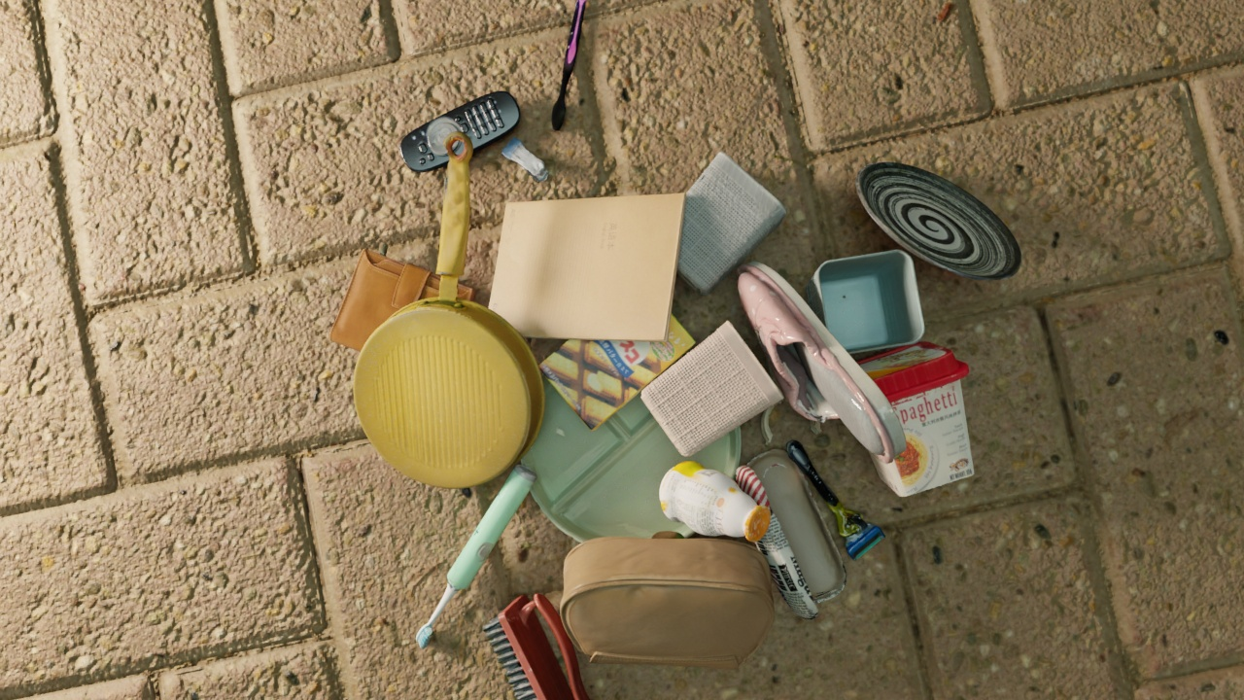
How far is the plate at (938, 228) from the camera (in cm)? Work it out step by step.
Edge pixels: (856, 180), (1021, 262)
Physical size: about 18.2 cm
Size in pixels = sqrt((1021 - 856)^2 + (262 - 180)^2) = 184 px
Focal length: about 890 px
Depth = focal length * physical size / size in pixels = 890 * 18.2 / 184 = 88.0 cm
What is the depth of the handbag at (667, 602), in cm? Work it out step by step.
Edge pixels: (560, 598), (774, 607)
Physical size: about 21.0 cm
Size in pixels = sqrt((774 - 560)^2 + (607 - 598)^2) = 214 px
Depth = focal length * physical size / size in pixels = 890 * 21.0 / 214 = 87.3 cm
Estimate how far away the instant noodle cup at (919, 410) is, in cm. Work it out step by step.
Edge pixels: (918, 342), (918, 493)
Physical size: about 15.0 cm
Size in pixels = 493 - 342 = 151 px
Depth = focal length * physical size / size in pixels = 890 * 15.0 / 151 = 88.4 cm
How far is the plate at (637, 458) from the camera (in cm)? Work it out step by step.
Edge pixels: (521, 461), (740, 461)
Physical size: about 22.8 cm
Size in pixels = 740 - 521 = 219 px
Depth = focal length * physical size / size in pixels = 890 * 22.8 / 219 = 92.7 cm
